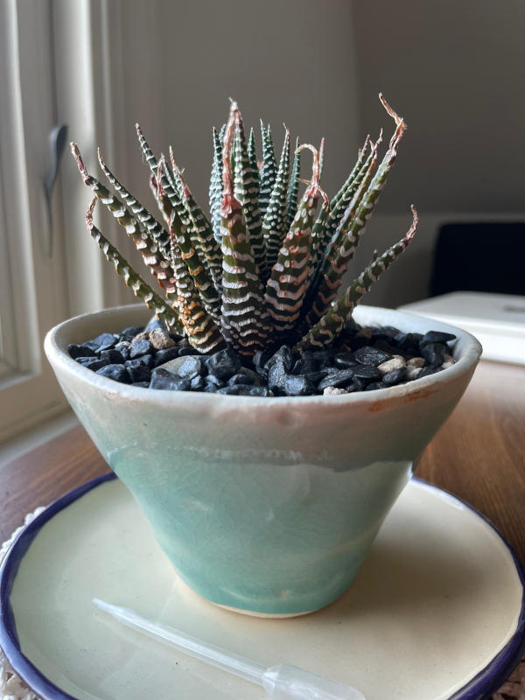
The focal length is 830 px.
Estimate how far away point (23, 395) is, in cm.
65.5
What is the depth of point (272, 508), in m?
0.242
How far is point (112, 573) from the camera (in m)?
0.288
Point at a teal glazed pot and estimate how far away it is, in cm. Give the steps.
Location: (262, 466)
Endpoints: (97, 445), (409, 477)
Span in pixels = √((409 - 97)² + (477 - 445)²) = 314 px
Physical span ≈ 9.2 cm
Depth = focal length · physical span / span in pixels = 830 · 9.2 / 314 = 24.3 cm
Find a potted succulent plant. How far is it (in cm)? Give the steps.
Location: (259, 372)
Endpoints: (231, 106), (287, 613)
Span in pixels = √((287 - 231)² + (613 - 106)²) = 510 px
Physical span ≈ 16.0 cm
Depth = focal length · physical span / span in pixels = 830 · 16.0 / 510 = 26.0 cm
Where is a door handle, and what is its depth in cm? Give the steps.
Location: (52, 173)
Endpoints: (47, 254), (58, 124)
Span in pixels = √((58 - 47)² + (254 - 124)²) = 130 px
Physical span ≈ 10.2 cm
Depth = focal length · physical span / span in pixels = 830 · 10.2 / 130 = 65.1 cm
